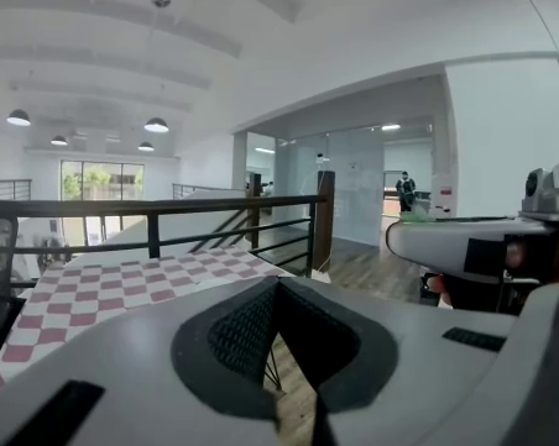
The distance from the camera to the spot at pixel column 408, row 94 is 2.30 m.
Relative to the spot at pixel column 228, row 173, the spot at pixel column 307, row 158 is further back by 0.69 m.
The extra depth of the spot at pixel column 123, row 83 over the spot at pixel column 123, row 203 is 2.10 m.
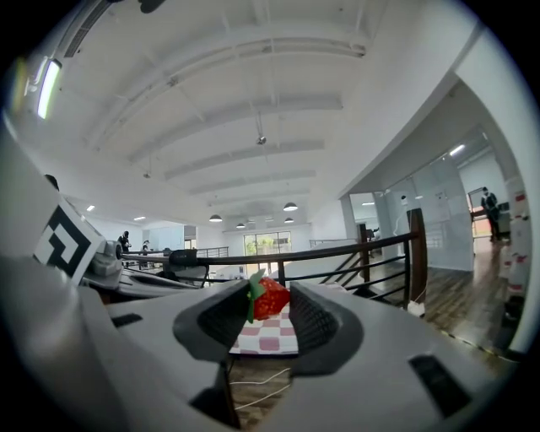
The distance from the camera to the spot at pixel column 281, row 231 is 7.42 m.
